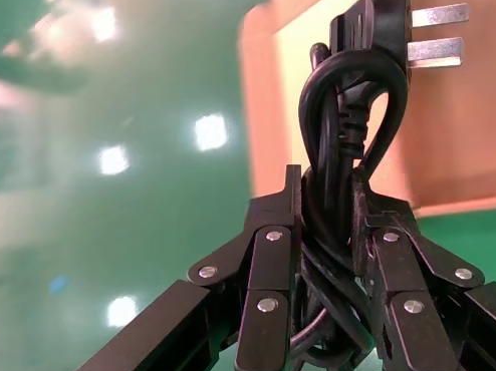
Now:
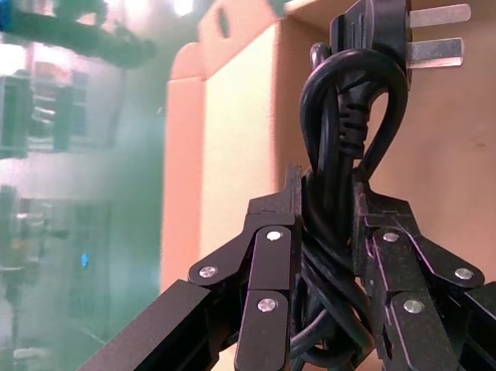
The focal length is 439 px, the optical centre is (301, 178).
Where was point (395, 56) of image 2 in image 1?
on the gripper
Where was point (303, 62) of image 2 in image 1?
out of view
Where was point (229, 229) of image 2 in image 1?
hidden
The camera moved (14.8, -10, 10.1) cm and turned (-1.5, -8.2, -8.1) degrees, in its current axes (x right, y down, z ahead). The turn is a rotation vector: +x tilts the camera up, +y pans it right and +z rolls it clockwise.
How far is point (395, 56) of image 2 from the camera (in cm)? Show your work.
Match in image 1: it moves with the camera, so can't triangulate
Estimated depth: about 13.9 cm
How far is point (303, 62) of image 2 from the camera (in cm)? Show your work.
Match in image 1: out of view, so can't triangulate
Estimated depth: about 29.8 cm
